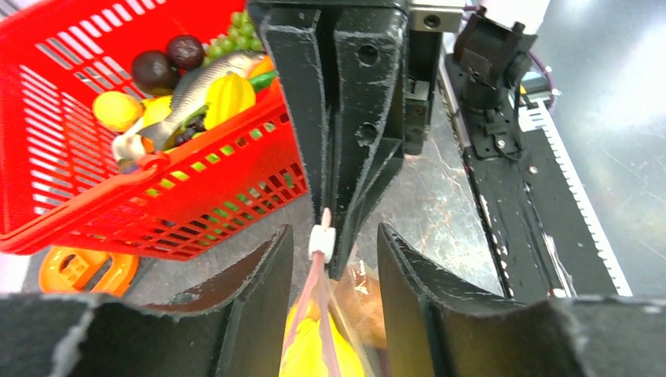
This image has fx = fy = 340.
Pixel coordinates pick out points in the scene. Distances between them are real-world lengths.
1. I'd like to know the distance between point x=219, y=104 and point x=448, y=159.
Roughly 318 mm in a straight line.
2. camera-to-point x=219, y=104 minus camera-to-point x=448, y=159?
Depth difference is -94 mm.
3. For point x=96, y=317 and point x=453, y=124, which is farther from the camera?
Point x=453, y=124, I'd say.
